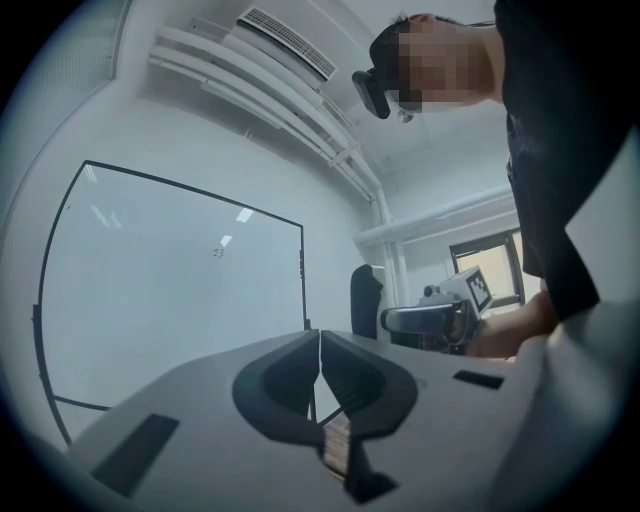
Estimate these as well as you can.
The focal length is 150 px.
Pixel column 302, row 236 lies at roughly 0.97 m from the camera.
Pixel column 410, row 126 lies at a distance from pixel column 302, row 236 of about 2.28 m.
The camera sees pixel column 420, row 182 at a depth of 1.92 m.
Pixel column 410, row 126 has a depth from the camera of 1.55 m.
